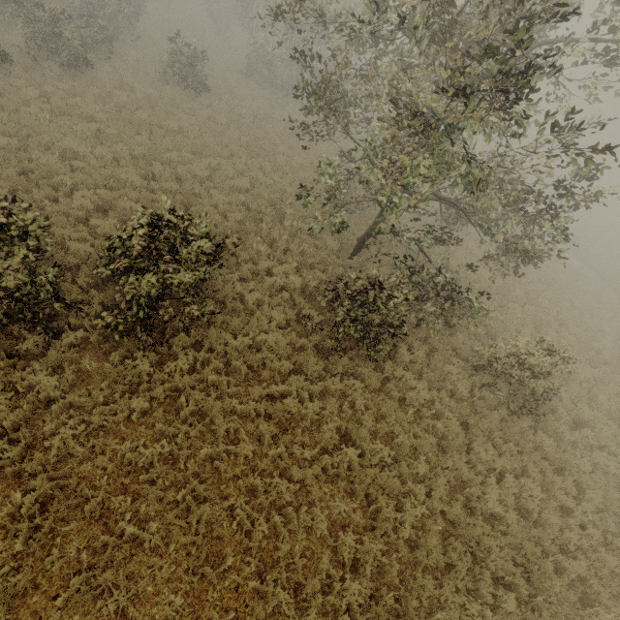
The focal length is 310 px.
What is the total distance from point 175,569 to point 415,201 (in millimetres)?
7902

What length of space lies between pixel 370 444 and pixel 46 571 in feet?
19.7

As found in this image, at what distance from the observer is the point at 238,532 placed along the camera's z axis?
18.5ft

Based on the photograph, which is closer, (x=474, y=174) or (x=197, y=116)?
(x=474, y=174)

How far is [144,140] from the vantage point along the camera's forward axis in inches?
523

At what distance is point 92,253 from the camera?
7922 mm

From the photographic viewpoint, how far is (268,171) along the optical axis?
1577 cm

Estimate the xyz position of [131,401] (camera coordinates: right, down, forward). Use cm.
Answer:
(-362, 186, 629)

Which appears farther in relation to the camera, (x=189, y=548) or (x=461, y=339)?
(x=461, y=339)

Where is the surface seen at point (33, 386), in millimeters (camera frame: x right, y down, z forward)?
(-5384, 1480, 6035)

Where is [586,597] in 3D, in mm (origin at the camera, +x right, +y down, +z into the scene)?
(6371, 6616, 7141)

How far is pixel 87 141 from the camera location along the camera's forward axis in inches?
451

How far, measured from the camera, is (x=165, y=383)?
7.09 metres

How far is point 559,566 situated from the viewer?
734 cm

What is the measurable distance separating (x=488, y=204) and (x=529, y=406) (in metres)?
6.36

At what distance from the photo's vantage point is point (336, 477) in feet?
23.1

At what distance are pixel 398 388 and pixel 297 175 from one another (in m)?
12.1

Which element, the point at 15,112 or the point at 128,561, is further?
the point at 15,112

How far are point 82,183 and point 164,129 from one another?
6016mm

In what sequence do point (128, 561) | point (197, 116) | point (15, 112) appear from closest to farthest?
point (128, 561), point (15, 112), point (197, 116)

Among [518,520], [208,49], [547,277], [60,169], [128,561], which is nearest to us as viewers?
[128,561]

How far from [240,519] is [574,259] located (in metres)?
32.7

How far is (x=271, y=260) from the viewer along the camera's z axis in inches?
432
